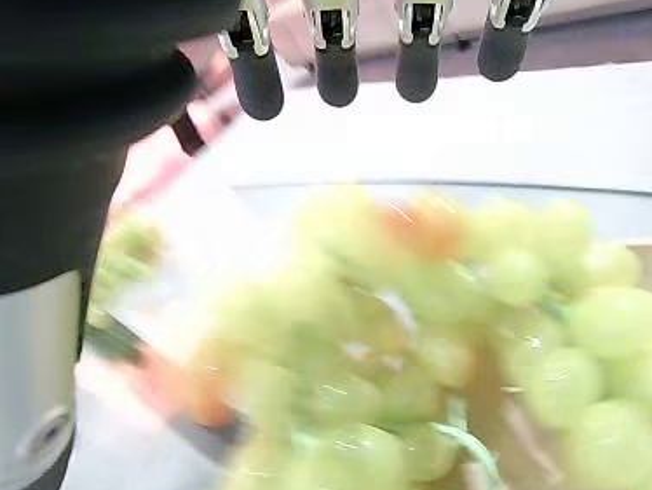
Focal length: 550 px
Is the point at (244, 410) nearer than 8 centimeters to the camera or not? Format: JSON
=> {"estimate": false}
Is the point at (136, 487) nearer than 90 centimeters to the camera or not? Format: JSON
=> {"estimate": true}
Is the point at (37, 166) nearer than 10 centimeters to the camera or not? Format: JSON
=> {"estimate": true}
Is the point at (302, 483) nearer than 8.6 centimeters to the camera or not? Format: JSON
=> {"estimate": false}
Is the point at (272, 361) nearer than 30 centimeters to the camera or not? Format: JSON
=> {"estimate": true}
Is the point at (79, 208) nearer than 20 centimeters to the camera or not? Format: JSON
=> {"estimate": true}
